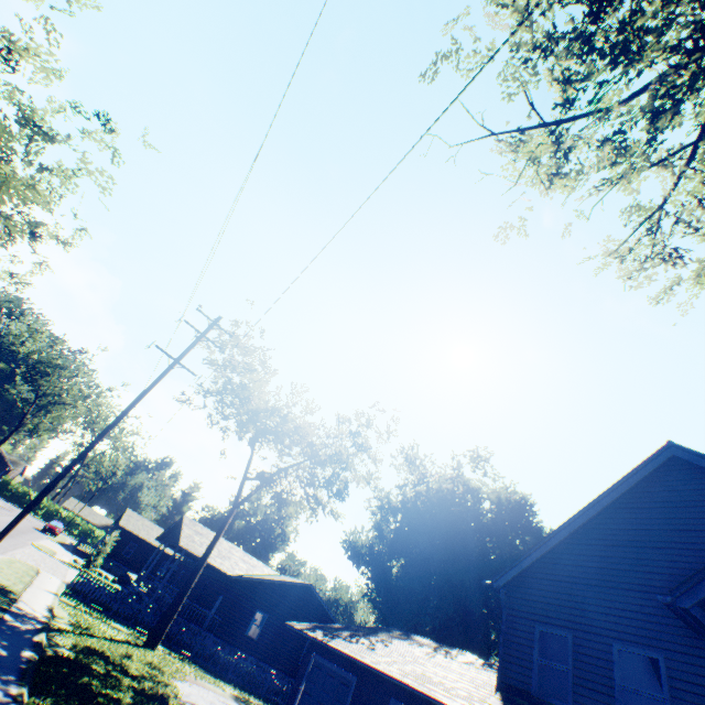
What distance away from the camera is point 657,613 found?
8.52m

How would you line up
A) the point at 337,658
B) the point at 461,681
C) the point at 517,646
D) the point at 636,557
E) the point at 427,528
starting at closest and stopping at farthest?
the point at 636,557
the point at 517,646
the point at 461,681
the point at 337,658
the point at 427,528

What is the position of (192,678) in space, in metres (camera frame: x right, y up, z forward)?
(-7.45, -15.12, 16.38)

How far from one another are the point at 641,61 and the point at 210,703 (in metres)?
24.0

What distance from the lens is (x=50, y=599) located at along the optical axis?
1534cm

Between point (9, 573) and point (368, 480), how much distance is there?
18.5 m

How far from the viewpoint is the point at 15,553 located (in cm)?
2138

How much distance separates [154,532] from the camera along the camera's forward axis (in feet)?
161

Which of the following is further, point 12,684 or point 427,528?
point 427,528

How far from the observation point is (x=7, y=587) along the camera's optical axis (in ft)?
44.6

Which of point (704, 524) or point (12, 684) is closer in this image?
point (12, 684)

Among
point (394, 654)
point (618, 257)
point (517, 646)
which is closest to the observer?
point (517, 646)

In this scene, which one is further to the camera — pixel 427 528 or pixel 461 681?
pixel 427 528

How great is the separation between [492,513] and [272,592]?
26012 mm

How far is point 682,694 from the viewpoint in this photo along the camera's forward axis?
24.3 feet

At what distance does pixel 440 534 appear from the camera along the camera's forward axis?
39.8m

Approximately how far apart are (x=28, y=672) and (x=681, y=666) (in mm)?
14743

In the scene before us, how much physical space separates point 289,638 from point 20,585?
19.1m

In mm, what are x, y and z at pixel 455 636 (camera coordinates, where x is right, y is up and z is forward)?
(10053, -27686, 34406)

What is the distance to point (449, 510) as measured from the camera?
41.7m

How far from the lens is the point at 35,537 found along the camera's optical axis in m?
35.0

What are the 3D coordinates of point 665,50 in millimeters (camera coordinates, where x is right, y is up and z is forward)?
(5810, 5606, 6535)

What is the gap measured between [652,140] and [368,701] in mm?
18720
